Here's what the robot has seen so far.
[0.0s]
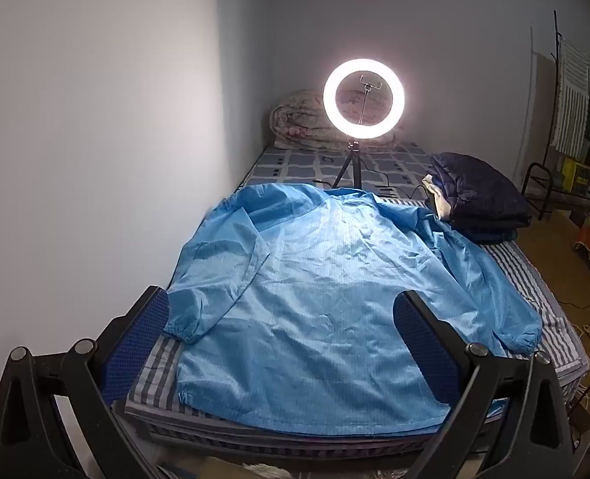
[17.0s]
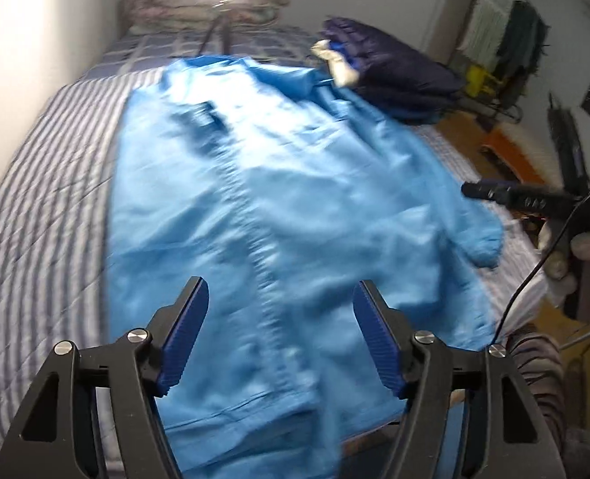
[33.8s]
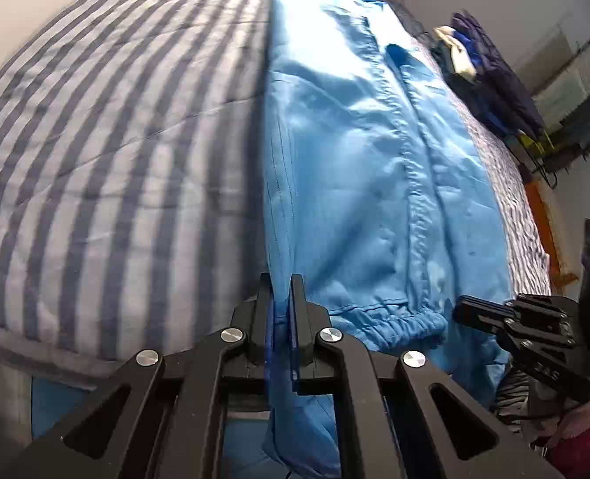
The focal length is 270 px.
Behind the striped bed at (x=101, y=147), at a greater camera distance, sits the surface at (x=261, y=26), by 11 cm.
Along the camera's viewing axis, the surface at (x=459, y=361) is 19 cm out.
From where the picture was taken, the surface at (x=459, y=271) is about 22 cm away.
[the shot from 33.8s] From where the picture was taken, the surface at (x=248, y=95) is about 18 cm away.
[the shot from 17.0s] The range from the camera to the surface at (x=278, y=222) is 32 cm.
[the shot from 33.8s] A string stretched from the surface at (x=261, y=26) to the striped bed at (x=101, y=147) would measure 23 cm.
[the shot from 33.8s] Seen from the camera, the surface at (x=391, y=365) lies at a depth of 7 cm.
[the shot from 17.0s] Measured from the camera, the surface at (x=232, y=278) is 26 cm away.
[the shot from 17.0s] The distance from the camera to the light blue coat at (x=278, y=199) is 34 cm.
